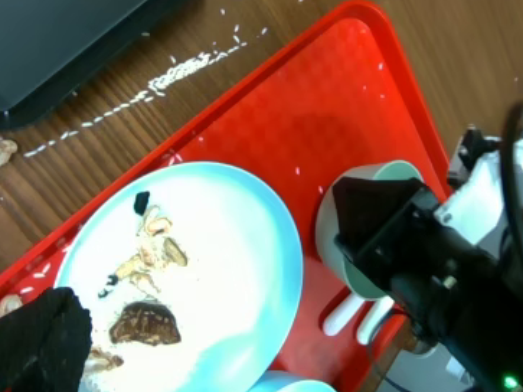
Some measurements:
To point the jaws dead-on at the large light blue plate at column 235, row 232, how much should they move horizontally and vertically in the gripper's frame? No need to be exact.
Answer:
57mm left, then 141mm down
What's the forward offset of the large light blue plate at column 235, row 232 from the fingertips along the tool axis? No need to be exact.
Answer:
217mm
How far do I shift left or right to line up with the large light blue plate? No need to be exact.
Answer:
57mm left
